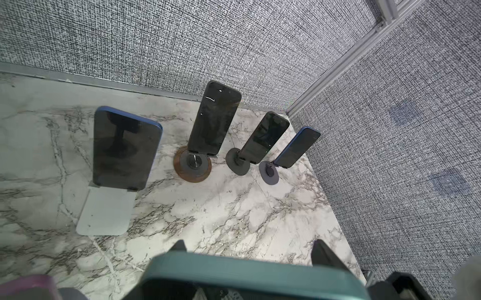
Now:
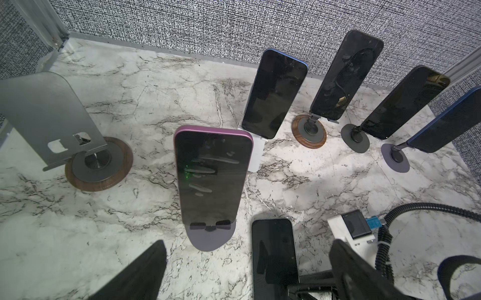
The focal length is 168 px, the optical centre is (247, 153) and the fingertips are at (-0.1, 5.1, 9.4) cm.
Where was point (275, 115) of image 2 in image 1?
[141, 167]
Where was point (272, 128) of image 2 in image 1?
[141, 179]
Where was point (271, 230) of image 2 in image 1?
out of view
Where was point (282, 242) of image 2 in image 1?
out of view
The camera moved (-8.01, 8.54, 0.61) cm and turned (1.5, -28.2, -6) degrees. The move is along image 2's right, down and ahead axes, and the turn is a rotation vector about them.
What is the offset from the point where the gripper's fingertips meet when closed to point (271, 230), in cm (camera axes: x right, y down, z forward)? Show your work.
Match in image 1: out of view, so can't triangulate
Depth ≈ 29.7 cm
Right of the camera ≈ 4.3 cm
Down from the camera ≈ 12.7 cm
From the fingertips = (right, down, depth) − fingertips = (4.3, 12.7, 29.7) − (-0.1, 5.1, 9.4) = (4.4, 7.6, 20.3) cm
Is that point where the fingertips would close? no
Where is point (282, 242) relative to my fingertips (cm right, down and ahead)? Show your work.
Match in image 1: out of view, so can't triangulate
Depth ≈ 29.3 cm
Right of the camera ≈ 6.1 cm
Down from the camera ≈ 14.5 cm
From the fingertips = (right, down, depth) − fingertips = (6.1, 14.5, 29.3) − (-0.1, 5.1, 9.4) = (6.2, 9.4, 19.9) cm
Is that point where the fingertips would close? no
